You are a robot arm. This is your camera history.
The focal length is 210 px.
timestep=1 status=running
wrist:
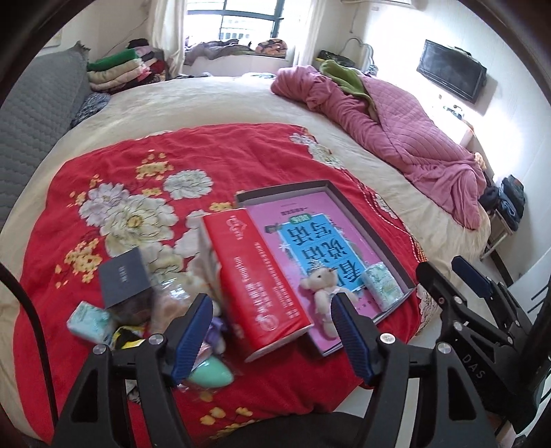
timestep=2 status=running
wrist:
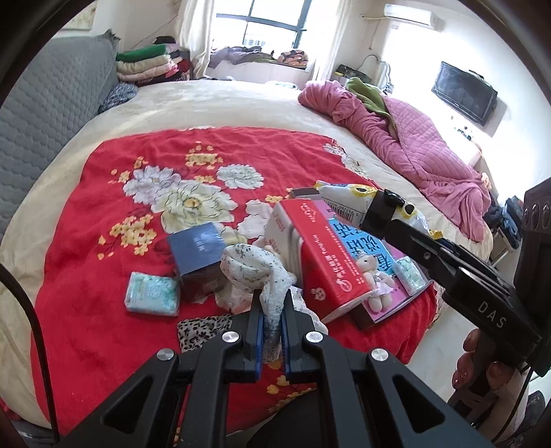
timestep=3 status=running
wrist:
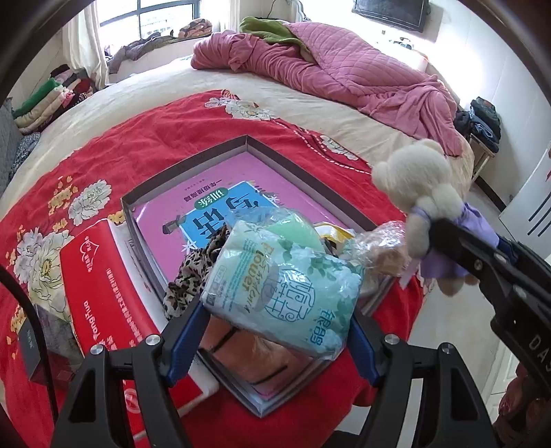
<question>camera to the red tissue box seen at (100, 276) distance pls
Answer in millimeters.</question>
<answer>122 millimetres</answer>
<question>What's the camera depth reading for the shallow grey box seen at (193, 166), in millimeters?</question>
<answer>289 millimetres</answer>
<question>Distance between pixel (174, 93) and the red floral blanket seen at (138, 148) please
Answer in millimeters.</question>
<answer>399 millimetres</answer>
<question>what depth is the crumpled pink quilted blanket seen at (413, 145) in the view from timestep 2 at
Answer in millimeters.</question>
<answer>765 millimetres</answer>
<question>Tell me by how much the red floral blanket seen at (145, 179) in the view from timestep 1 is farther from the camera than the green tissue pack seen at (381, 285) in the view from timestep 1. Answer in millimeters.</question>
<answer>106 millimetres</answer>
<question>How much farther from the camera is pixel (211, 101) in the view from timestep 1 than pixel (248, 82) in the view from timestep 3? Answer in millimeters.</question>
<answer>206 millimetres</answer>
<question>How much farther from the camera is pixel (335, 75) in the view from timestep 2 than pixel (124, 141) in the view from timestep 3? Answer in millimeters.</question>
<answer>1988 millimetres</answer>
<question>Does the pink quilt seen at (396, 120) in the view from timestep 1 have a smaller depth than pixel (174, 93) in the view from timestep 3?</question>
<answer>no</answer>
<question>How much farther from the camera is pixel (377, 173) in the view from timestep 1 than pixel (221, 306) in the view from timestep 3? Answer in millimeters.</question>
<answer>508 millimetres</answer>
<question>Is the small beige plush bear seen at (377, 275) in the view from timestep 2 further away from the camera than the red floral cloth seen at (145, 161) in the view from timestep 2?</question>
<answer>no</answer>
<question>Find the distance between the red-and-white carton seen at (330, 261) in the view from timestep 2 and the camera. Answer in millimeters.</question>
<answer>259 millimetres</answer>
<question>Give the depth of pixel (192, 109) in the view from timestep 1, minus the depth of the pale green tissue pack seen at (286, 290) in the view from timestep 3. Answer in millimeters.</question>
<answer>634 millimetres</answer>
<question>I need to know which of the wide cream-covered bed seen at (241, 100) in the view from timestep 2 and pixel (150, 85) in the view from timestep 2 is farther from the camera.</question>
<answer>pixel (150, 85) in the view from timestep 2</answer>
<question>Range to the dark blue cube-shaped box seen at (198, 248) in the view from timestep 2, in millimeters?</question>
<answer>264 millimetres</answer>
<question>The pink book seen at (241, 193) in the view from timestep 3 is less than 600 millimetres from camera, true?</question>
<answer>yes</answer>
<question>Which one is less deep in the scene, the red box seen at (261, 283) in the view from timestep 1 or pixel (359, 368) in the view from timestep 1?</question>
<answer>pixel (359, 368) in the view from timestep 1</answer>
